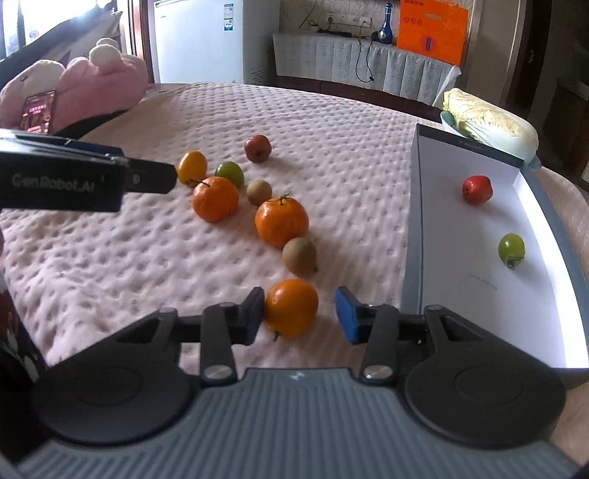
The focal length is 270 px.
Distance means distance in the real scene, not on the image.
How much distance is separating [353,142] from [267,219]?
21.3 cm

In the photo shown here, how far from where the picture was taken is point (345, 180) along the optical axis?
0.933 feet

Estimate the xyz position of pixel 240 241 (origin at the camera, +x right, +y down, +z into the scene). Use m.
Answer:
(-0.047, 0.012, 0.215)

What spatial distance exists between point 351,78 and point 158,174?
175.3cm

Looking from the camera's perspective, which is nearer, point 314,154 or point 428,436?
point 428,436

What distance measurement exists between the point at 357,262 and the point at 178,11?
2148 mm

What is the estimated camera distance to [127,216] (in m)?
0.228

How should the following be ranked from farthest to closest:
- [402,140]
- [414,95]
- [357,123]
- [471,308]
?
[414,95]
[357,123]
[402,140]
[471,308]

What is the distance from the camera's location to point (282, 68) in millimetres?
1715

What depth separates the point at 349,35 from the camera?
162.5cm

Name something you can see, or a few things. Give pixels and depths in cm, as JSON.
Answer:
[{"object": "kiwi", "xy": [300, 256], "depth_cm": 18.3}, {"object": "bedspread", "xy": [331, 122], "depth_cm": 40.6}]

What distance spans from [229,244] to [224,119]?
27.0cm

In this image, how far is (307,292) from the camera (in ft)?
0.443

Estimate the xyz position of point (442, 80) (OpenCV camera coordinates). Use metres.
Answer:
(0.868, -0.883, 1.316)

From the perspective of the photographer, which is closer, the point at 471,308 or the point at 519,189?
the point at 471,308

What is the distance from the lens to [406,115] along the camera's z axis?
459 millimetres

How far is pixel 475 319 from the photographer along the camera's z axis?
0.533 ft

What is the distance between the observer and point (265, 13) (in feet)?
4.951
